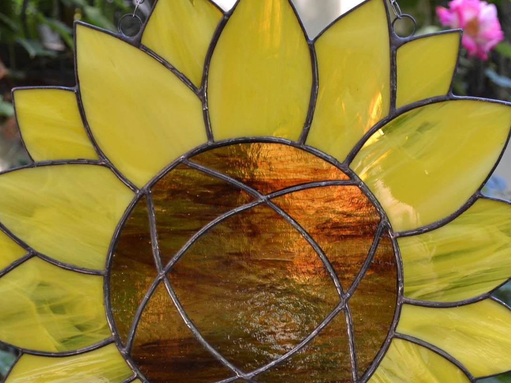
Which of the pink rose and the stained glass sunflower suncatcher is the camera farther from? the pink rose
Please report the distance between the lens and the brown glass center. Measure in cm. 63.2 centimeters
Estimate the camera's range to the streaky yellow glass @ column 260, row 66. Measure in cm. 61.7 centimeters
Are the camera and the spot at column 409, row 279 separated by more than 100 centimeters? no
